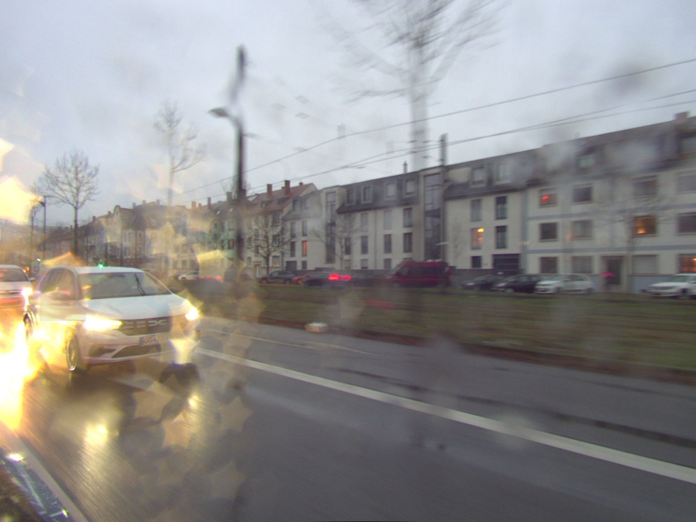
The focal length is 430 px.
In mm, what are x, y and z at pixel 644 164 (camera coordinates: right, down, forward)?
(23263, -7402, 33002)

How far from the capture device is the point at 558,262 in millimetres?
42448

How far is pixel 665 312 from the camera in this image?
13379 mm

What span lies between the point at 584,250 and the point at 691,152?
10227 mm

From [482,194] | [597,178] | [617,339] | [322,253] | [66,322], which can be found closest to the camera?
[66,322]

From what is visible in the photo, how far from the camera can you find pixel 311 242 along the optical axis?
2403 inches

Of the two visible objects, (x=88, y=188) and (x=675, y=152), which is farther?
(x=675, y=152)

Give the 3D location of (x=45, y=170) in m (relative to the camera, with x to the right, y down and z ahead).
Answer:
(-18.69, -5.45, 27.74)

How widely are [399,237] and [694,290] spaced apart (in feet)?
100

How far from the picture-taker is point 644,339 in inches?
274

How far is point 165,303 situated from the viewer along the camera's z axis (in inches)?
302

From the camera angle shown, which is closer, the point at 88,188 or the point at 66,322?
the point at 66,322

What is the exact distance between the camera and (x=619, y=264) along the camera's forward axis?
118ft

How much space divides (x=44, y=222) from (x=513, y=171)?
4238 cm

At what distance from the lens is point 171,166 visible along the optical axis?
739 inches

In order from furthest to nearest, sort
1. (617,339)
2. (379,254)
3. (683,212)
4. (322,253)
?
(322,253) > (379,254) > (683,212) > (617,339)

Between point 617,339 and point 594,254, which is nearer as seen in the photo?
point 617,339

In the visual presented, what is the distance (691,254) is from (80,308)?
38.2 m

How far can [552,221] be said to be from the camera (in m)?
38.0

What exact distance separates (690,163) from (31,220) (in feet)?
171

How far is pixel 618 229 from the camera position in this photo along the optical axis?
3428 centimetres

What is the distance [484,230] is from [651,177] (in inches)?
569

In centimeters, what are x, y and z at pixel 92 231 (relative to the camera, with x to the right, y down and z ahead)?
(-3587, -411, 6298)
